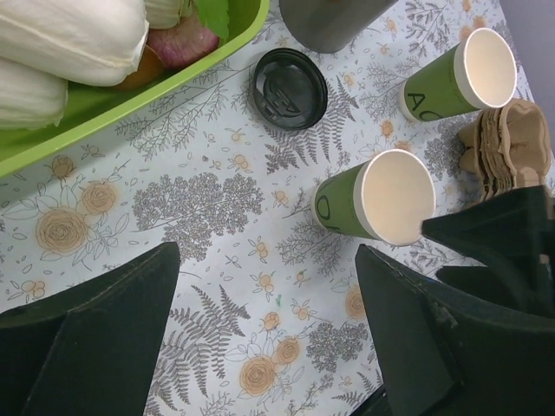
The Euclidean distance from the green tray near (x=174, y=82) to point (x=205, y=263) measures 0.17 metres.
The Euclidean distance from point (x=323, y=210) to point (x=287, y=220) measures 0.04 metres.
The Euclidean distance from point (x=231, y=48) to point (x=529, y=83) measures 0.60 metres.
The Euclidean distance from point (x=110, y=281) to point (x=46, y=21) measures 0.16 metres.
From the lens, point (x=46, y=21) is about 0.18 metres away.
